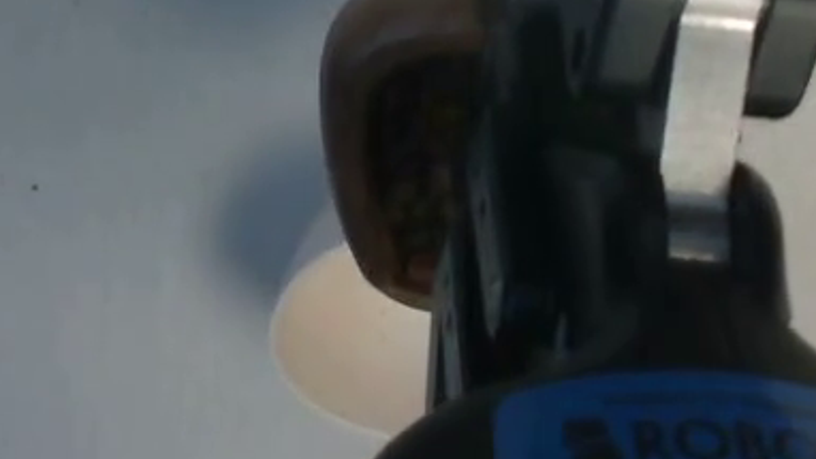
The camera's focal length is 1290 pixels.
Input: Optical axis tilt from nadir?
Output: 47°.
